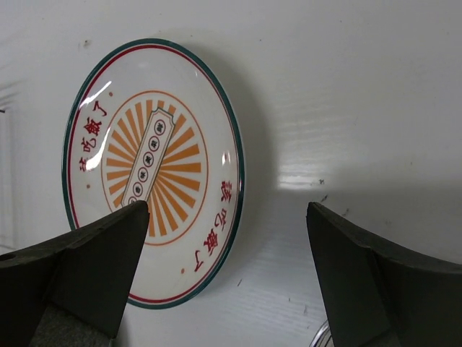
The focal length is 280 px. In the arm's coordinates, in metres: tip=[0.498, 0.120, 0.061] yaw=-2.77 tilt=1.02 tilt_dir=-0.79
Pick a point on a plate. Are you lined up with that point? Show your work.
Plate: pixel (153, 136)
Going straight down, the gripper lands at: (243, 205)
Error right in the picture ≈ -0.094 m
Error up in the picture ≈ 0.050 m
Picture right, in the arm's axes = (cos(yaw), sin(yaw)) = (cos(-2.77), sin(-2.77)) = (-0.932, -0.363)
Picture up, in the arm's axes = (-sin(yaw), cos(yaw)) = (0.363, -0.932)
Move = error right * picture right + error up * picture up = -0.094 * (-0.932, -0.363) + 0.050 * (0.363, -0.932) = (0.106, -0.012) m
Target = tip + move = (0.498, 0.120) + (0.106, -0.012) = (0.604, 0.108) m
Distance to move = sqrt(0.106^2 + (-0.012)^2) = 0.107 m
Lined up (within 0.02 m)? 0.107 >= 0.02, so no
